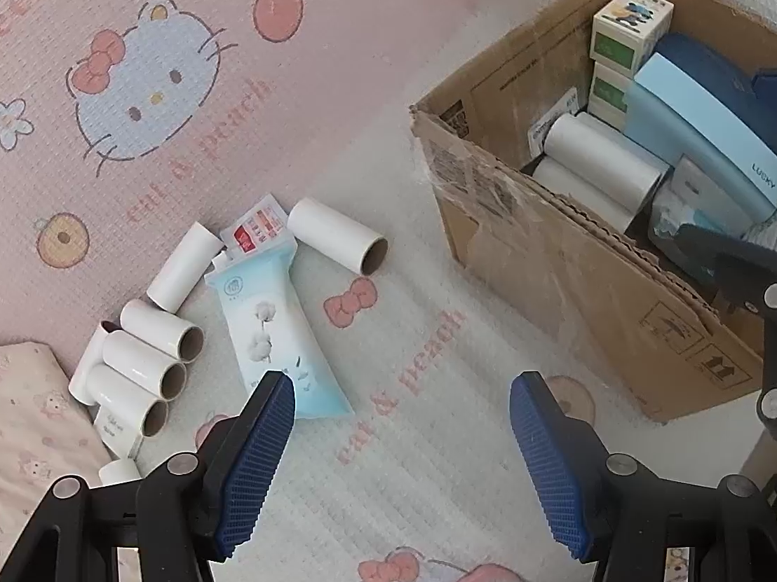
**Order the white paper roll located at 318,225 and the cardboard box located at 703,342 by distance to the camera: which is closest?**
The cardboard box is in front.

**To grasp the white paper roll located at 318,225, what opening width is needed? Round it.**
Around 0.04 meters across.

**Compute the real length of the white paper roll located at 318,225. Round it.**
I make the white paper roll located at 318,225 about 0.11 meters.

